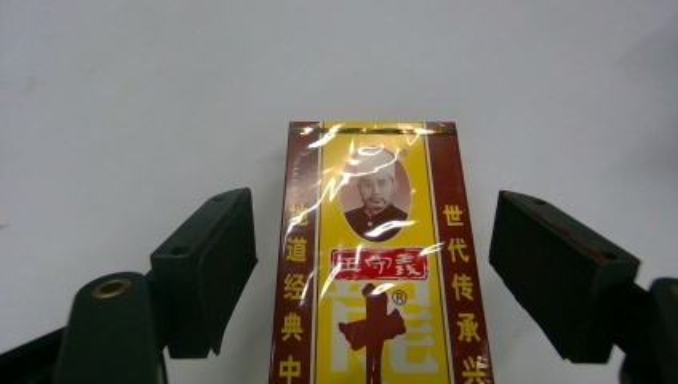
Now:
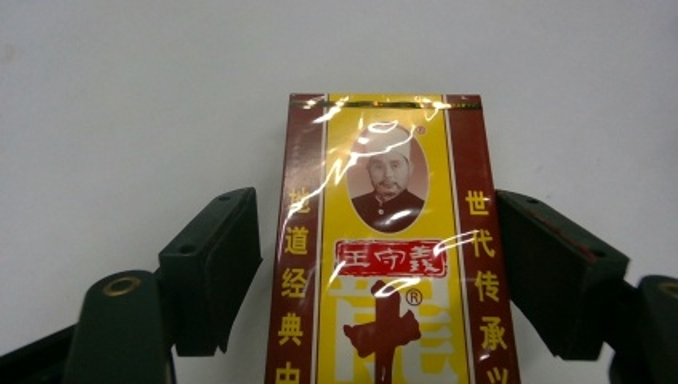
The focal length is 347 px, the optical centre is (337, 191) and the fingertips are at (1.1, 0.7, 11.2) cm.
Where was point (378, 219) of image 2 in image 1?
[367, 230]
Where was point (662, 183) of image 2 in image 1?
[618, 197]
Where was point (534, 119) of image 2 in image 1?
[505, 141]
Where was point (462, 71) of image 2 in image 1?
[442, 100]
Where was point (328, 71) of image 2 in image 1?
[323, 101]
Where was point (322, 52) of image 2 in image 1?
[317, 83]
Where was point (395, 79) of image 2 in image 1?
[384, 107]
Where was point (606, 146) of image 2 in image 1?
[569, 165]
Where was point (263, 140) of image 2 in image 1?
[262, 162]
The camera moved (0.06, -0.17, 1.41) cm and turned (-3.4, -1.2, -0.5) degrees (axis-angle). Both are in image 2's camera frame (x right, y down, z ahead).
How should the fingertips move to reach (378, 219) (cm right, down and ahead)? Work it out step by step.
Match in image 1: (367, 230)
Lens distortion: small
Corrected for the turn = (367, 230) rotated by (3.4, 1.2, 0.5) degrees = (374, 210)
Parallax in y = 210 − 219 = -9 px, too small to triangulate
Depth by eye ≈ 9.3 cm
Right of the camera = (x − centre x) × depth ÷ focal length = (378 − 337) × 9.3 ÷ 347 = 1.1 cm
Down from the camera = (y − centre y) × depth ÷ focal length = (219 − 191) × 9.3 ÷ 347 = 0.8 cm
Offset = (right, down, depth) − fingertips = (1.1, 0.8, 9.3) − (1.1, 0.7, 11.2) = (0.0, 0.1, -1.9) cm
If I closed now, would that point be between the fingertips? yes
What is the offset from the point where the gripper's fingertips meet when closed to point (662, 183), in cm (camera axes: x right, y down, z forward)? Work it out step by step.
Match in image 1: (618, 197)
Lens distortion: small
Corrected for the turn = (618, 197) rotated by (3.4, 1.2, 0.5) degrees = (630, 179)
Parallax in x = 630 − 662 = -32 px
Pixels from centre = 630 − 337 = 293 px
Depth = (focal length × move right − pixels from centre × move ahead) ÷ parallax = (347 × 0.06 − 293 × 1.41) ÷ (-32) = (20.82 − 413.13) ÷ (-32) = -392.31 ÷ (-32) = 12.3 cm
Right of the camera ≈ 11.7 cm
Down from the camera ≈ -0.3 cm
Offset = (right, down, depth) − fingertips = (11.7, -0.3, 12.3) − (1.1, 0.7, 11.2) = (10.6, -1.0, 1.1) cm
If I closed now, would that point be between the fingertips? no
